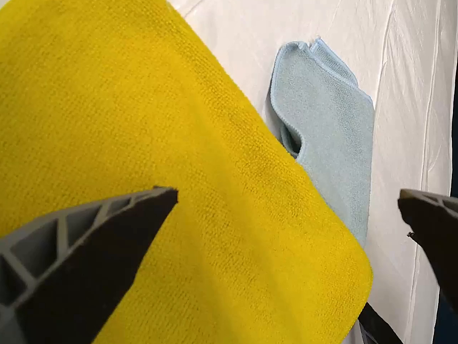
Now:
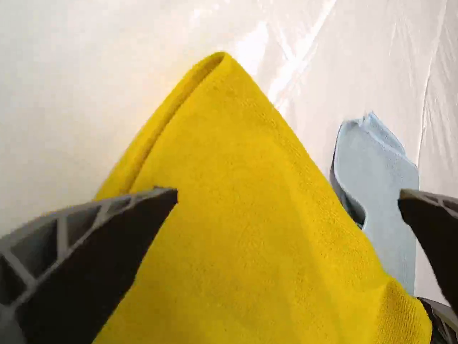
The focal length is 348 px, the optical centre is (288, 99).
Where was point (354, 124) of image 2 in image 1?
[294, 47]
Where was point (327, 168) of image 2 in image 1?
[262, 94]
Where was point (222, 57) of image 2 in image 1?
out of view
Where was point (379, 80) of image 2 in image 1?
[331, 8]
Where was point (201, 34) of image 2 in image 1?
out of view
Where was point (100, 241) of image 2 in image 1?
on the gripper
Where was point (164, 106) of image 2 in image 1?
out of view
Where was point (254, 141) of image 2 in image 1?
[142, 43]
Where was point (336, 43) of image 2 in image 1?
out of view
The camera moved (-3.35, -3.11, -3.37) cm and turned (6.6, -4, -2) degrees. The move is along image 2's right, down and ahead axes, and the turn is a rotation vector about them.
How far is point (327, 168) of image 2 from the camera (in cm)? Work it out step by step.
In image 1: (262, 94)
Lens distortion: small
Without the rotation = (262, 94) rotated by (-6.6, 4, 2) degrees = (286, 134)
Shift in x = 286 − 327 = -41 px
Pixels from centre = 286 − 288 = -2 px
Depth = (focal length × move right − pixels from centre × move ahead) ÷ shift = (348 × (-3.35) − (-2) × (-3.37)) ÷ (-41) = (-1165.8 − 6.74) ÷ (-41) = -1172.54 ÷ (-41) = 28.6 cm
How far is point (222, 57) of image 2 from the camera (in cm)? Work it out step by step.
In image 1: out of view, so can't triangulate
Depth ≈ 17.8 cm
